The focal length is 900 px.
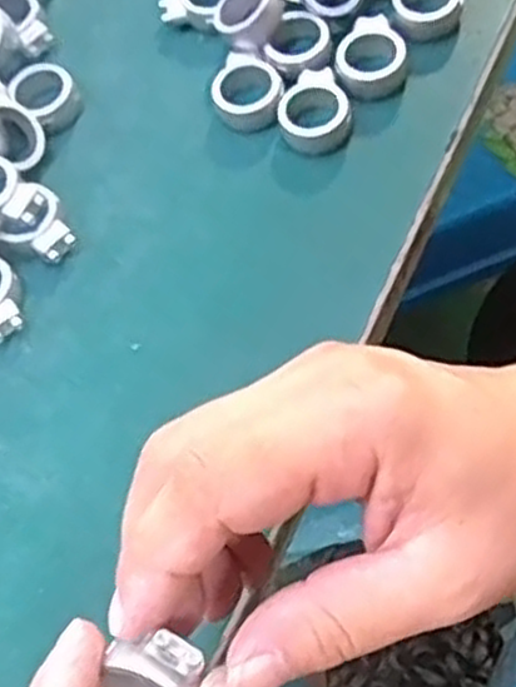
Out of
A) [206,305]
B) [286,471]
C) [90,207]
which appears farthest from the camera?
[90,207]

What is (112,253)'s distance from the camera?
1.104 feet

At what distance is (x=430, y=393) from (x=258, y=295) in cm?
13.0

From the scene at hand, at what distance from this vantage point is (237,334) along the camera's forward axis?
0.31 meters

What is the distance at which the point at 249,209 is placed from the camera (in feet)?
1.09

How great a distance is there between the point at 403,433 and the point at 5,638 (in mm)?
155

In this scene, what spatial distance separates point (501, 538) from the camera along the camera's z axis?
7.47 inches

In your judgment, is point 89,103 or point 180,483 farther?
point 89,103

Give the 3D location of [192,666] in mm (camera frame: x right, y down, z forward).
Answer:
(-15, 71, 193)

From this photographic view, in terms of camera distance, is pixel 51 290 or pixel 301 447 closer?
pixel 301 447

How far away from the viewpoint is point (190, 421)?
20.8 centimetres

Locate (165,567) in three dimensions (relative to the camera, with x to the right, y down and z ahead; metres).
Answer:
(-0.019, 0.047, 0.187)

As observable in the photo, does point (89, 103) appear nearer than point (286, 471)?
No

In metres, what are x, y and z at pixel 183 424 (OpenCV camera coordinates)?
(-0.017, 0.019, 0.208)

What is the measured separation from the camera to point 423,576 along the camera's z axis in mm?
190

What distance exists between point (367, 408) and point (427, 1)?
0.22m

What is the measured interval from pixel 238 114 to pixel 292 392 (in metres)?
0.18

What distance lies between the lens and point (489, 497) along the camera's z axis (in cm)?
19.0

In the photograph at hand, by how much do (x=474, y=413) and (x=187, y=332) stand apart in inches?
5.51

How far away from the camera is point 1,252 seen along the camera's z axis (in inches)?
13.36

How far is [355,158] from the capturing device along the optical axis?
1.098ft

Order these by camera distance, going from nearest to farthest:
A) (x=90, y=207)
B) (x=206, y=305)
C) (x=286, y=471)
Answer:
(x=286, y=471)
(x=206, y=305)
(x=90, y=207)

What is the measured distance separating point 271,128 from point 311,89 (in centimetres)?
2.0
